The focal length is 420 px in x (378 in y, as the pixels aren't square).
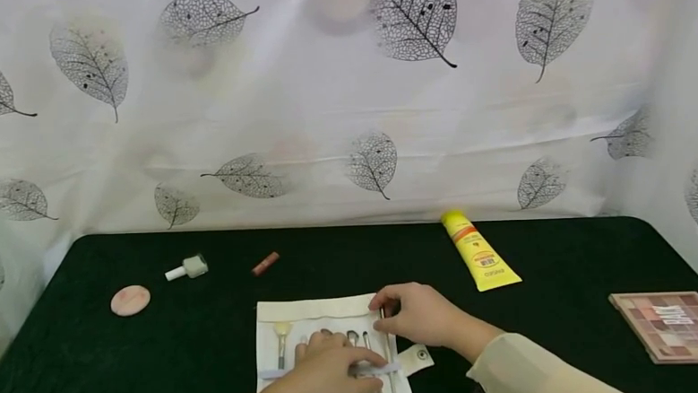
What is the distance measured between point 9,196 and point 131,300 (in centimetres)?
26.6

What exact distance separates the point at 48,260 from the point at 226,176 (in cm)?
38.5

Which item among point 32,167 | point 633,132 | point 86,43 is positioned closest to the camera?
point 86,43

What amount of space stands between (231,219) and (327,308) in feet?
0.766

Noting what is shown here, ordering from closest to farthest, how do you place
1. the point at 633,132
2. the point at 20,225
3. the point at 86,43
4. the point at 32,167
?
1. the point at 86,43
2. the point at 32,167
3. the point at 20,225
4. the point at 633,132

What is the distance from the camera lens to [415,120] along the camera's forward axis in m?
0.610

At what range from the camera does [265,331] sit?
592 millimetres

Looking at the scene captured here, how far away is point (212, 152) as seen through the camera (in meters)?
0.612

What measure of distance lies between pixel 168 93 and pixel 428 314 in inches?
17.71

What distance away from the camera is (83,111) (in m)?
0.555

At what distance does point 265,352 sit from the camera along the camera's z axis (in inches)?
22.44

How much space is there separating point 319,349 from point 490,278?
0.916 ft

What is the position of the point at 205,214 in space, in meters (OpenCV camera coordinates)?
(-0.245, 0.034, 0.698)

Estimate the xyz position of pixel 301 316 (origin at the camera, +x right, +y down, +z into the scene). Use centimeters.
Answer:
(-7.0, 19.1, 61.5)

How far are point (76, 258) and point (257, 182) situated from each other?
37.2 centimetres

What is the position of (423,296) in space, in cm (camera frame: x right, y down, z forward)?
(8.6, 13.1, 53.5)

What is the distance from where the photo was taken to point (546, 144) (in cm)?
67.9

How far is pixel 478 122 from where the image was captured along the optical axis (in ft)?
2.044

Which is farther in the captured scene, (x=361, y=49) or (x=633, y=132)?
(x=633, y=132)

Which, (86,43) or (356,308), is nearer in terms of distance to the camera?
(86,43)

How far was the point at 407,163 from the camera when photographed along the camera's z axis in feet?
2.162

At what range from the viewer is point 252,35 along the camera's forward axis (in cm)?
50.1
